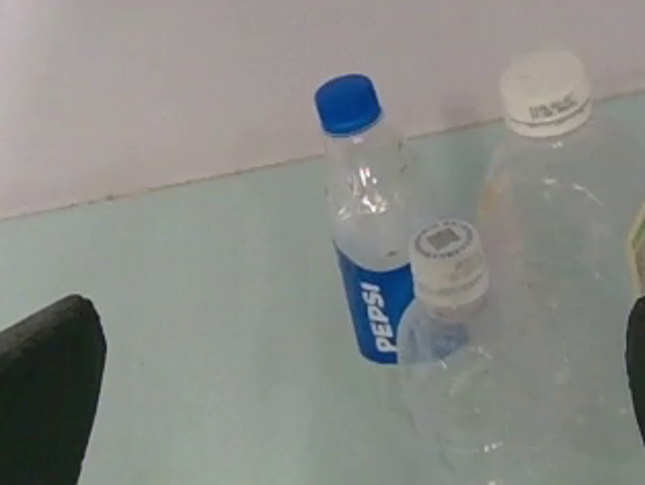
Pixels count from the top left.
Which sideways nudge to the blue-capped bottle seen at (378, 210) is the risky one with the white cap seen at (547, 91) nearby, right or left from the camera's view? -> right
In a horizontally mirrored copy of this shot, the white cap seen at (547, 91) sits on which side of the blue-capped bottle seen at (378, 210), right or left? -> left
